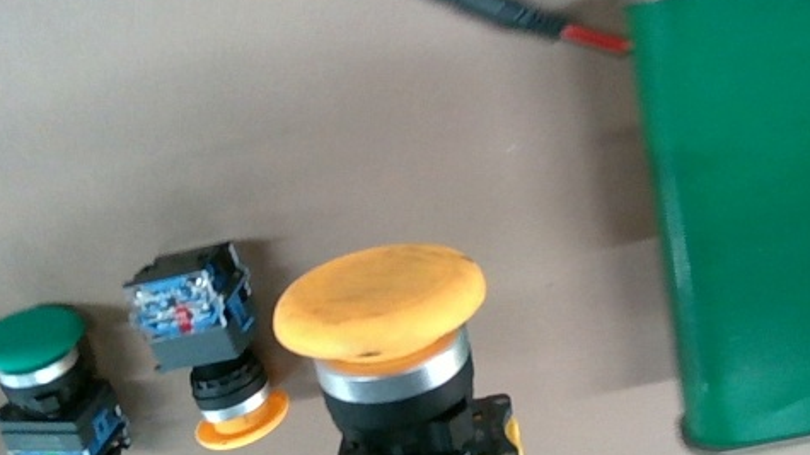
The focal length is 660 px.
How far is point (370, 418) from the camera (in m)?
0.125
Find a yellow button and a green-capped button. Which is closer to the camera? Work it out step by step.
Yellow button: pixel (376, 305), depth ≈ 12.2 cm
Green-capped button: pixel (31, 339), depth ≈ 25.9 cm
Depths: 12.2 < 25.9
Answer: yellow button
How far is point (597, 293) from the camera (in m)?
0.278
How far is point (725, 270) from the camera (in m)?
0.197
